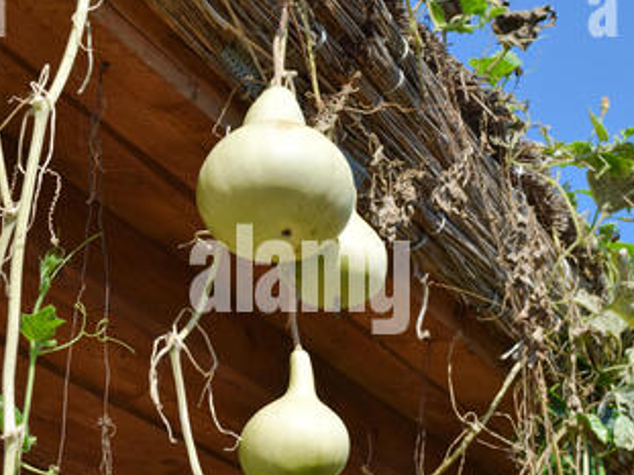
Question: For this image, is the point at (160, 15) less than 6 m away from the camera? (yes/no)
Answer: Yes

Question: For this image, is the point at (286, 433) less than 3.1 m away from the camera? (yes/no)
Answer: Yes

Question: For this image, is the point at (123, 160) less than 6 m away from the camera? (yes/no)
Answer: Yes

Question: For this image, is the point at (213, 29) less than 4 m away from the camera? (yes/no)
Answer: Yes

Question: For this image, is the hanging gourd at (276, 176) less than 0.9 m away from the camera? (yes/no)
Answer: No

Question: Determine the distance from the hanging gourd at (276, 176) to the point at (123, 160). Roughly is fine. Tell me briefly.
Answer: Looks like 0.8 m.

